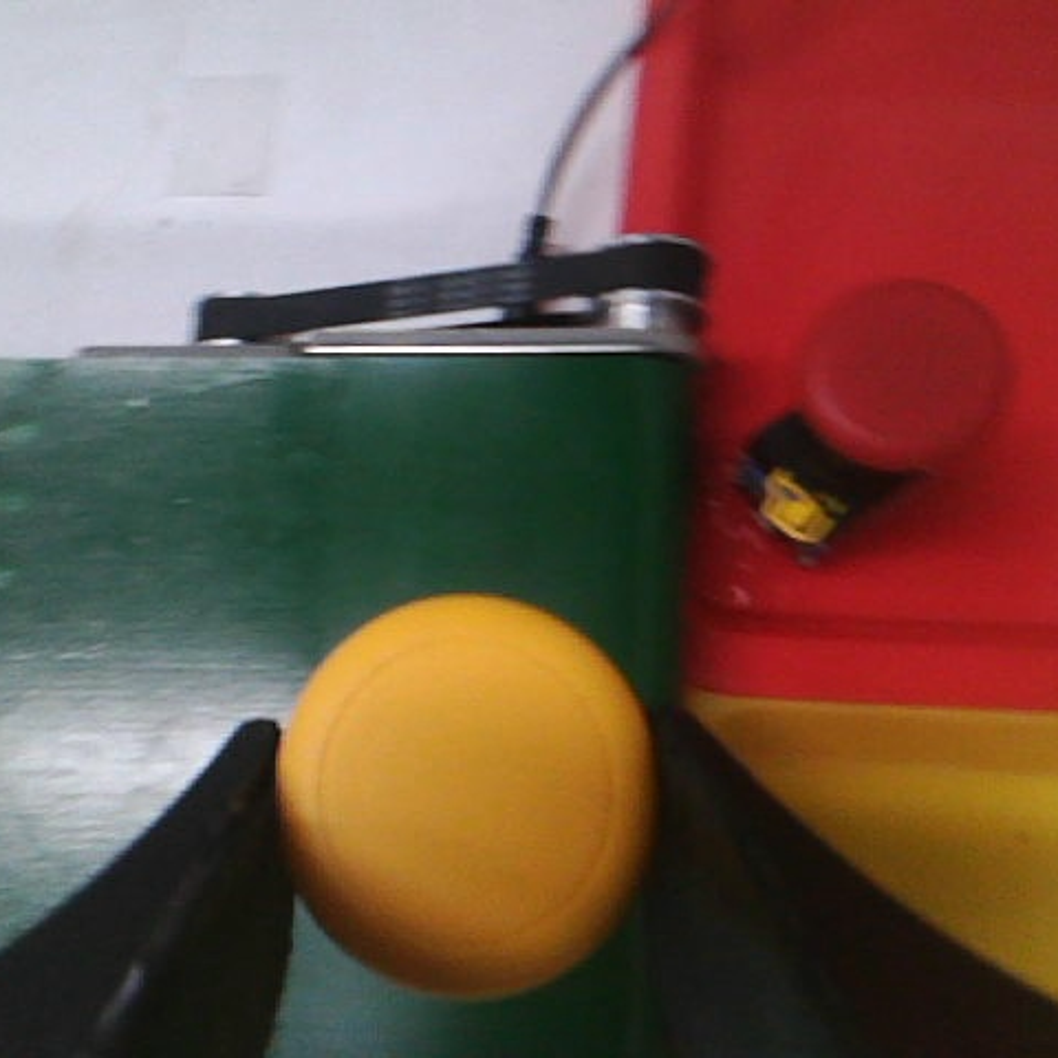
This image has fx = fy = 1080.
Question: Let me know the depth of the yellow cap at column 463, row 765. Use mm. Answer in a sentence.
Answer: Looking through the camera, the yellow cap at column 463, row 765 is about 100 mm away.

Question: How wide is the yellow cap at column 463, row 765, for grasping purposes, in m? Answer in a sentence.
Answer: Edge to edge, the yellow cap at column 463, row 765 spans 0.035 m.

